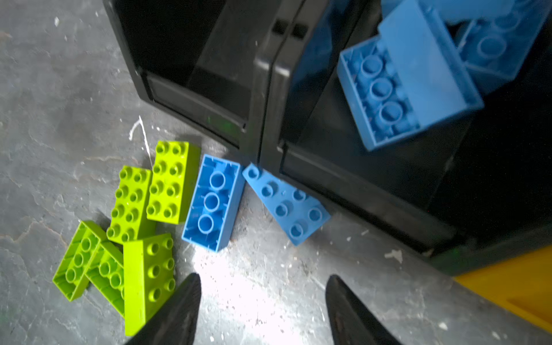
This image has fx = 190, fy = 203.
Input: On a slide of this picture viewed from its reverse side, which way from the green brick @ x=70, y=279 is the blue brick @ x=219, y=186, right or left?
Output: Left.
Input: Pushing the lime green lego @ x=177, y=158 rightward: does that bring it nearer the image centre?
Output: Yes.
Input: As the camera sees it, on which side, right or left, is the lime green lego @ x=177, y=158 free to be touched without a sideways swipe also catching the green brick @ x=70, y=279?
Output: Right.
